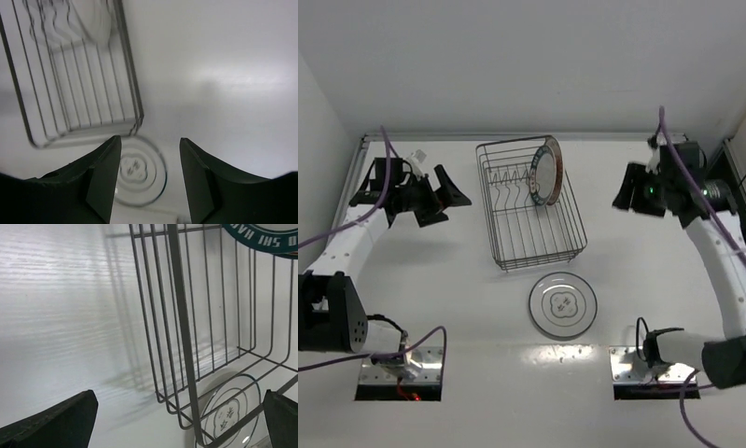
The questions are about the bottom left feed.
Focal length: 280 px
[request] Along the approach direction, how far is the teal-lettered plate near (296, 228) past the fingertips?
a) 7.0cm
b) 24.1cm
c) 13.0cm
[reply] b) 24.1cm
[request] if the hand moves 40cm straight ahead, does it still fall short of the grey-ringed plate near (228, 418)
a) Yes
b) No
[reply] b) No
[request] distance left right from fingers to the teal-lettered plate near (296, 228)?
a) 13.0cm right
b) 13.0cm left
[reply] a) 13.0cm right
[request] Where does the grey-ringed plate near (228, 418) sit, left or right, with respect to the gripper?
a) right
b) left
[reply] a) right
